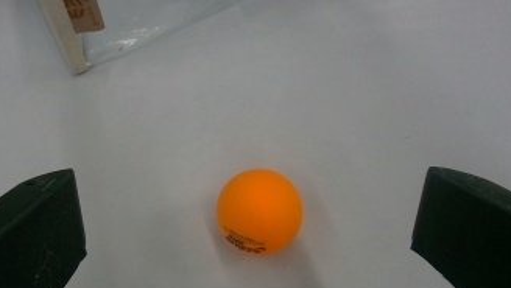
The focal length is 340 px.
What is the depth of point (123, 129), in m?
0.204
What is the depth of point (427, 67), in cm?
20.6
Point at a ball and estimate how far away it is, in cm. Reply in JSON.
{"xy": [260, 210], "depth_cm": 14.3}
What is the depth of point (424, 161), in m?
0.184
